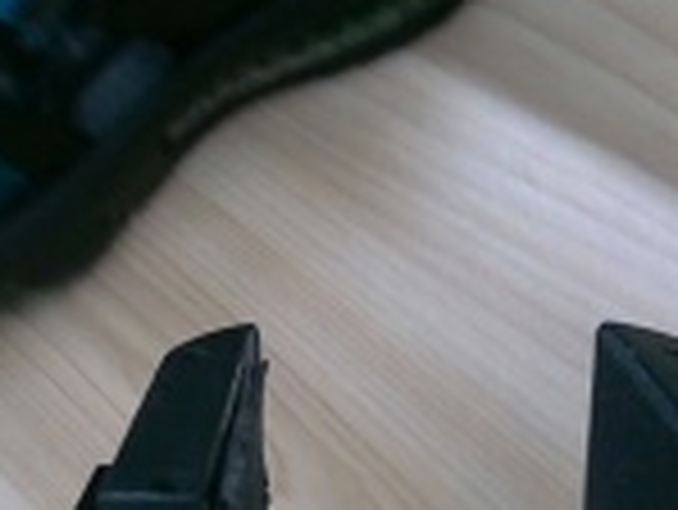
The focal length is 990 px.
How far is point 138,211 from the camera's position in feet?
0.754

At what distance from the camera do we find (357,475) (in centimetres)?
19.8

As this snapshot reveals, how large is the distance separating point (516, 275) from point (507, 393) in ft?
0.085

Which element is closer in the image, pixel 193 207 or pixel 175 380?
pixel 175 380

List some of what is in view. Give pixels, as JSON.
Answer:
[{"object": "table sandal", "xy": [70, 38]}]

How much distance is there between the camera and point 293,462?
20.1 centimetres

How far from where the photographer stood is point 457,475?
19.4 centimetres

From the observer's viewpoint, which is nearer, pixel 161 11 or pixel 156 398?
pixel 156 398

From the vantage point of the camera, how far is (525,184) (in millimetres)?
217

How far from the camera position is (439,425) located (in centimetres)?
19.9

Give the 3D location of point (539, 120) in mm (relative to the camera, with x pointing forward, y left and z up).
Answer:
(222, -44, 29)

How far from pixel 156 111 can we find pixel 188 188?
0.023 metres

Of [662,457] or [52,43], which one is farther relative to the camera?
[52,43]

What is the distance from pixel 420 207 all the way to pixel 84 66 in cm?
7.8

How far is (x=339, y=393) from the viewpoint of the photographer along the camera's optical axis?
0.673ft

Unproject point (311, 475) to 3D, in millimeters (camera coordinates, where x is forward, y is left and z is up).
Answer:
(199, 6, -45)

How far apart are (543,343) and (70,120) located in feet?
0.357

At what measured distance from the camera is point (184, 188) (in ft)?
0.756
